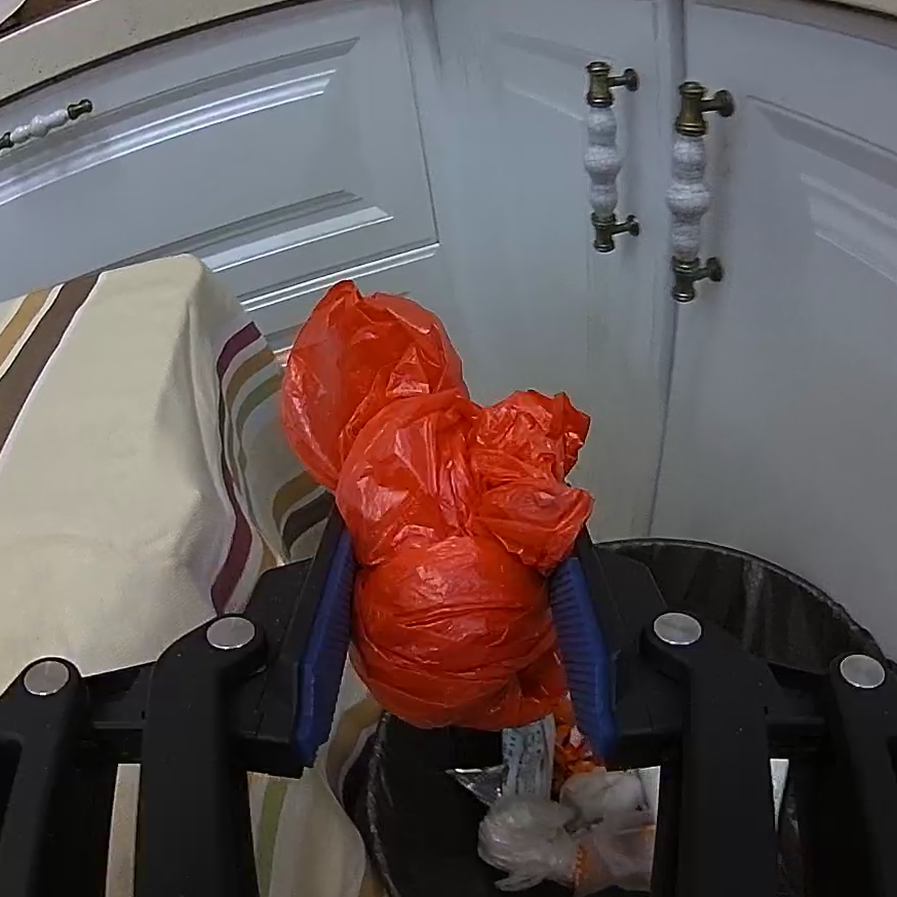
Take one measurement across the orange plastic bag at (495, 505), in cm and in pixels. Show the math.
Actual size ~ 4.3 cm
Edges: (338, 505), (591, 505)
Size in the image = 591 - 338 = 253 px
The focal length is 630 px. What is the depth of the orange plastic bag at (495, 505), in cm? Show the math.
Distance = focal length * actual size / size in the image = 630 * 4.3 / 253 = 10.7 cm
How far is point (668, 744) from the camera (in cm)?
6.1
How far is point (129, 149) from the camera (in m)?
0.563
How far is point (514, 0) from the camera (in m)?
0.421
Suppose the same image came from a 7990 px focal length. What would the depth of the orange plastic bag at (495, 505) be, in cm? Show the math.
Distance = focal length * actual size / size in the image = 7990 * 4.3 / 253 = 135.8 cm
